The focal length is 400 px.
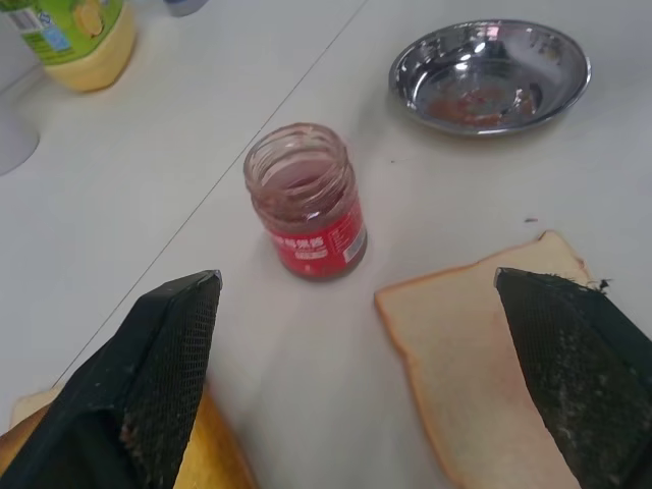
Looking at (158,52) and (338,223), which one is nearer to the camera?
(338,223)

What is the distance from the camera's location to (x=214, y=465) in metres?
0.18

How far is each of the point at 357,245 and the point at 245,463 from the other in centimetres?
13.1

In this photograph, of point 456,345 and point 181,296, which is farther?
point 456,345

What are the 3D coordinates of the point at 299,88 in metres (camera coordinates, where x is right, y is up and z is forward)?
(-0.026, 0.153, 0.382)

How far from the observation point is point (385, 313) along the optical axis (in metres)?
0.22

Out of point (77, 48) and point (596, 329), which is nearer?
point (596, 329)

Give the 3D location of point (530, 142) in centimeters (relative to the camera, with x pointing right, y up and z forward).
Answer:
(14.4, 7.5, 28.2)

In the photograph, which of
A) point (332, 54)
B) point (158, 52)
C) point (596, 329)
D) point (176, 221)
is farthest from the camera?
point (158, 52)

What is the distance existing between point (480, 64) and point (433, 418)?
28.5 centimetres

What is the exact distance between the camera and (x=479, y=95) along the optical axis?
31.6cm

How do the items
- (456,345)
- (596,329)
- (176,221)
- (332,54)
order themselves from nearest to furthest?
(596,329)
(456,345)
(176,221)
(332,54)

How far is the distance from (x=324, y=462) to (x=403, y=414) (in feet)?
0.15

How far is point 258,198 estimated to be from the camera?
0.20 meters

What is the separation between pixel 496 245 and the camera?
0.797 ft

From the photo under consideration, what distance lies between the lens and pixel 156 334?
6.8 cm

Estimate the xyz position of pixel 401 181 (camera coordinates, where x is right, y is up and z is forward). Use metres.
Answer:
(0.054, 0.047, 0.288)

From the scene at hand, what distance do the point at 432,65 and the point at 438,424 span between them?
11.20 inches

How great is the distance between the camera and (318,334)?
23.5 centimetres

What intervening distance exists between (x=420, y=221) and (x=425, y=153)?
0.06 meters

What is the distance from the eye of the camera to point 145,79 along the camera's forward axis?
0.46m

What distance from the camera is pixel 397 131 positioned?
0.32 m

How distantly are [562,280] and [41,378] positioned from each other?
0.30 m
